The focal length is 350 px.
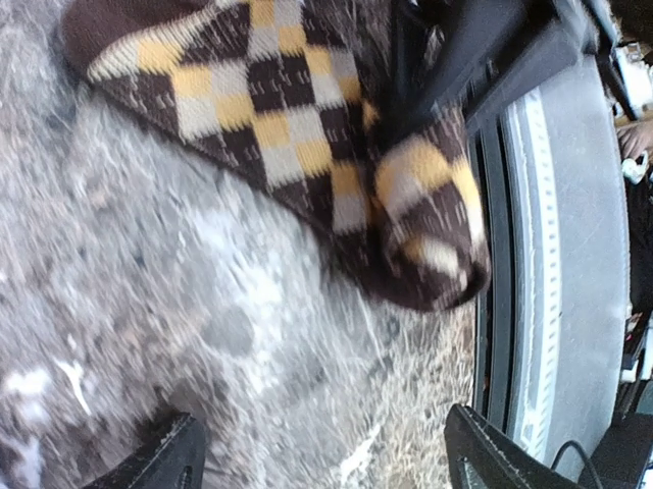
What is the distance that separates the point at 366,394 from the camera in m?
0.131

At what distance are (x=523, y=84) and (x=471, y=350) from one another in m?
0.134

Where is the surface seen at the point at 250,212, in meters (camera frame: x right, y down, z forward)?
(-0.021, -0.011, 0.109)

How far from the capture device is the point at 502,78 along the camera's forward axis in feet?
0.317

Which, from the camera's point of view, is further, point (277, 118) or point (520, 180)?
point (520, 180)

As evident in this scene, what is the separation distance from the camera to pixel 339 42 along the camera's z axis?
0.418 ft

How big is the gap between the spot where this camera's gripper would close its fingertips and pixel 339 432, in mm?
37

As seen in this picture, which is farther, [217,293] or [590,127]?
[590,127]

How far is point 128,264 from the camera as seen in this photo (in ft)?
0.293

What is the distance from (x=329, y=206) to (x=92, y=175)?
3.00 inches

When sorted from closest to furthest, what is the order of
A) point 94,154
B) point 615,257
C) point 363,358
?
point 94,154 → point 363,358 → point 615,257

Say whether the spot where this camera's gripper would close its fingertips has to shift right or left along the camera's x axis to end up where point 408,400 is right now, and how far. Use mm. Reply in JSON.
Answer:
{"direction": "right", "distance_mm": 38}

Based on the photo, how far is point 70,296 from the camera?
0.080m

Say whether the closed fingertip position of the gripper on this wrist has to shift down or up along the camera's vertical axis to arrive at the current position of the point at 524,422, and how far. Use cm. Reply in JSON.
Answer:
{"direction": "down", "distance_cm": 7.3}

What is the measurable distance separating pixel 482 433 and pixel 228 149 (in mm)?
106

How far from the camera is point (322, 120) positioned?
0.117m

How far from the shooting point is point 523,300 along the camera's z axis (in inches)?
7.88

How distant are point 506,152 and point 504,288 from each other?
0.087m

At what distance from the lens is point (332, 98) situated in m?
0.120

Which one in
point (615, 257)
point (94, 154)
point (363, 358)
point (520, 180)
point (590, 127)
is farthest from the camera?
point (615, 257)

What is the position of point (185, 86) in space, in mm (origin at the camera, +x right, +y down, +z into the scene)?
(-40, -48, 93)

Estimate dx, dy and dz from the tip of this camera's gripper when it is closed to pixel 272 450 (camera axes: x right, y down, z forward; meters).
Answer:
(-0.019, 0.019, 0.017)

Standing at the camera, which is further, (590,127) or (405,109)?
(590,127)

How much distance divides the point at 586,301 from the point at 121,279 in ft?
1.231

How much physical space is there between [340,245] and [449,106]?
0.060 metres

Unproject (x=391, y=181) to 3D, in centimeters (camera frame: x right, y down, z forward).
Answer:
(2.2, -1.9, 10.3)

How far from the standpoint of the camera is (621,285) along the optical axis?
40.0cm
